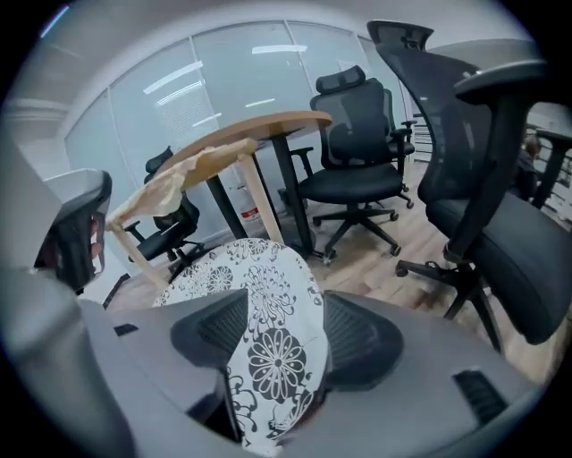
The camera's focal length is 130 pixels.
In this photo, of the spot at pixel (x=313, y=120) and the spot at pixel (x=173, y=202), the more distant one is the spot at pixel (x=313, y=120).
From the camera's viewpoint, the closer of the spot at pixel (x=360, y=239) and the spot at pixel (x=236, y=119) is the spot at pixel (x=360, y=239).
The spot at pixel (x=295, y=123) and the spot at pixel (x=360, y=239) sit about 76 centimeters from each other.
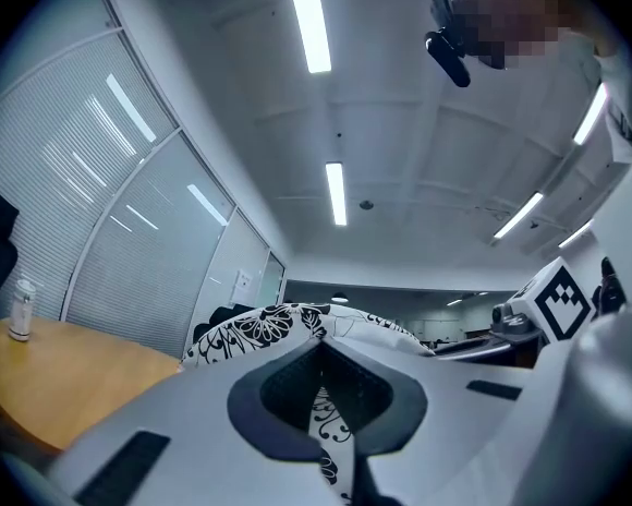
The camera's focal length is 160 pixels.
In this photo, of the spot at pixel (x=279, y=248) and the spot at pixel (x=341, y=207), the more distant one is the spot at pixel (x=279, y=248).
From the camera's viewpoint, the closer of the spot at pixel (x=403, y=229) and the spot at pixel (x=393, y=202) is the spot at pixel (x=393, y=202).
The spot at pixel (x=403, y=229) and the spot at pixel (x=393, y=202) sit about 86 centimeters from each other.
